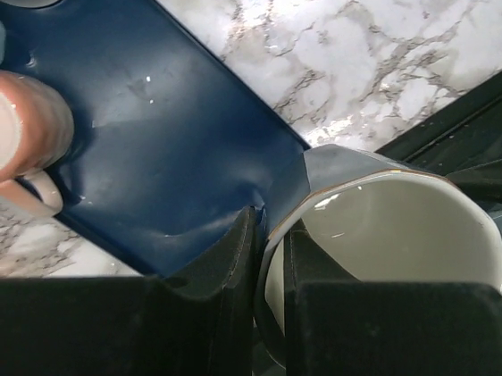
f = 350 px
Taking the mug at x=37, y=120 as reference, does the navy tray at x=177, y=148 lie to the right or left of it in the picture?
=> Right.
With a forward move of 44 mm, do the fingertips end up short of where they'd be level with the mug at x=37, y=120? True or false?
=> True.
